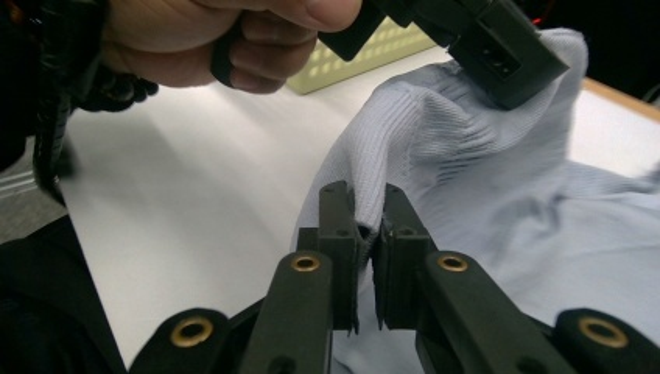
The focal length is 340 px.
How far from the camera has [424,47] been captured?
0.411m

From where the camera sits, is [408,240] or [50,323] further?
[50,323]

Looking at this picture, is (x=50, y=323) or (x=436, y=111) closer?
(x=436, y=111)

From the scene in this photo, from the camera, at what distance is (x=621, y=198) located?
0.246 meters

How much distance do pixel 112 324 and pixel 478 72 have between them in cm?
18.9

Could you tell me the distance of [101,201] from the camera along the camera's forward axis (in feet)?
0.677

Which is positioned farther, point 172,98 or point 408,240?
point 172,98

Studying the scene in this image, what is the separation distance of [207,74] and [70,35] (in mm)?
52

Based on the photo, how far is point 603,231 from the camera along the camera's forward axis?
0.224m

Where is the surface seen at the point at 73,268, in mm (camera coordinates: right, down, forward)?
(-207, 66, 272)

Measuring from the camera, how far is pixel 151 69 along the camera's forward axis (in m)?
0.144

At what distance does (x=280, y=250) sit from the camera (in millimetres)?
197

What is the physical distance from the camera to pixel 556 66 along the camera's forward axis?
11.2 cm

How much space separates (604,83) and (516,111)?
181.9cm

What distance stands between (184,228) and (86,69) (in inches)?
3.88

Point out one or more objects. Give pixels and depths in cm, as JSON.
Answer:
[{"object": "blue fabric", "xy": [436, 133], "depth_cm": 13.3}]

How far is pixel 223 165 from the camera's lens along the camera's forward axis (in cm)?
24.0

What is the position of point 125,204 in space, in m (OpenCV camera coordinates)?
(-0.125, 0.011, 0.207)
